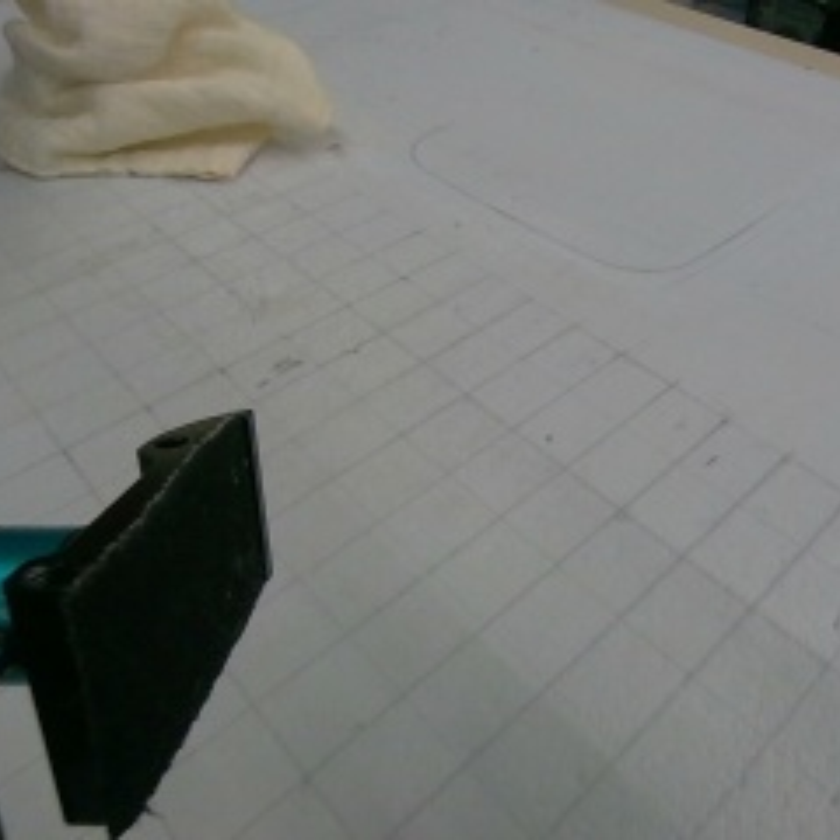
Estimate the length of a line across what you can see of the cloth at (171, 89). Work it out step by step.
Real size ≈ 13.5 cm
Edge pixels: (1, 89), (323, 89)
Size in pixels = 323 − 1 = 322 px
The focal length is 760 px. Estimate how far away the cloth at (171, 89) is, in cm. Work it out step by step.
Distance = focal length × real size / size in pixels = 760 × 13.5 / 322 = 31.9 cm
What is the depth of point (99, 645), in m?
0.064
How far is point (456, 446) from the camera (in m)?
0.209
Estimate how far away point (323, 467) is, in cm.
20.4
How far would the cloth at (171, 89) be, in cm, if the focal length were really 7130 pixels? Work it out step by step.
Distance = focal length × real size / size in pixels = 7130 × 13.5 / 322 = 298.9 cm
